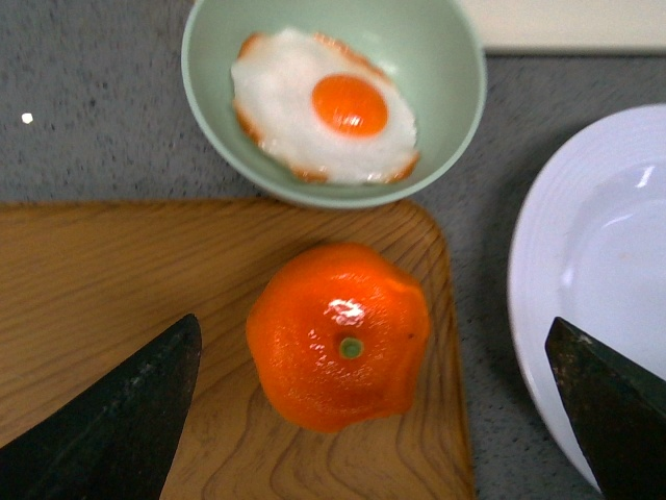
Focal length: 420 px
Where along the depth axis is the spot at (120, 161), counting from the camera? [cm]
21.6 cm

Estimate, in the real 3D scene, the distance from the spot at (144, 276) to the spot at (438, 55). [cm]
18.1 cm

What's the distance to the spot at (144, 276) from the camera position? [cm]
19.2 cm

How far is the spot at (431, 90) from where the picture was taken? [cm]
21.4 cm

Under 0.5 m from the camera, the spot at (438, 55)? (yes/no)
yes

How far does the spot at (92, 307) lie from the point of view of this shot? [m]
0.186 m

